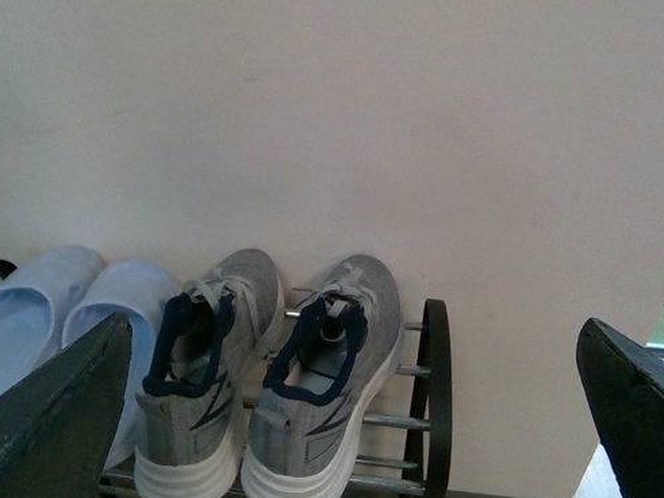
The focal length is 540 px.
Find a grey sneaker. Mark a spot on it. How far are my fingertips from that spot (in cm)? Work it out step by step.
Where the fingertips would meet: pixel (353, 331), depth ≈ 10.0 cm
Grey sneaker: pixel (321, 383), depth ≈ 40.6 cm
Ahead = object depth − fingertip depth = 40.6 − 10.0 = 30.6 cm
Right of the fingertips ≈ -0.1 cm
Down from the fingertips ≈ 10.8 cm
Straight-line distance = √(ahead² + right² + down²) = √(30.6² + (-0.1)² + 10.8²) = 32.5 cm
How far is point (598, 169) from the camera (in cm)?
49.3
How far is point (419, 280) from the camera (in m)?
0.573
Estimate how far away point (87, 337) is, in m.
0.089
